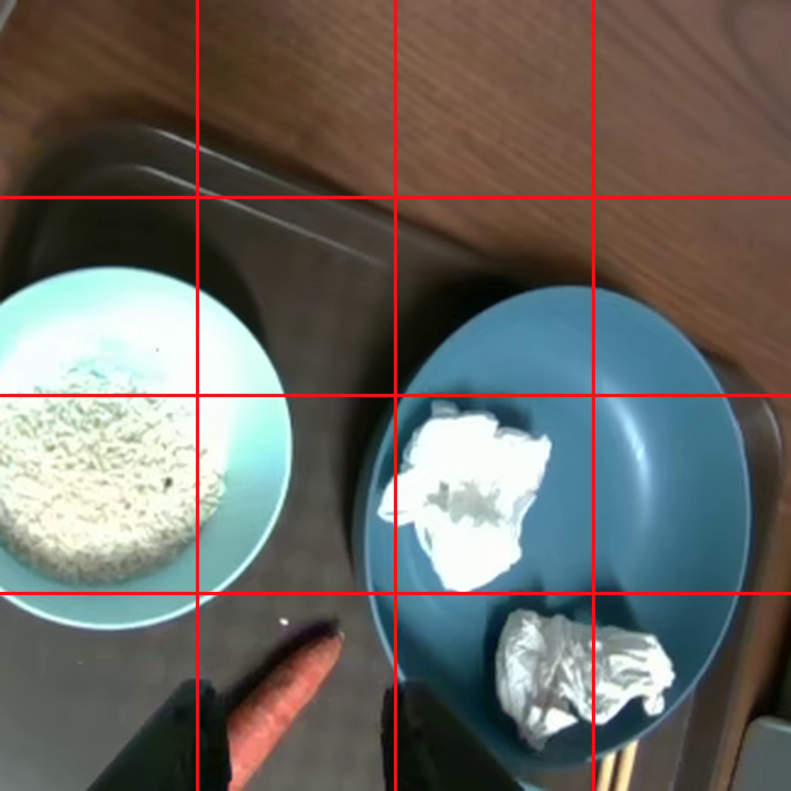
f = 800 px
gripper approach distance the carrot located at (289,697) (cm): 16.9
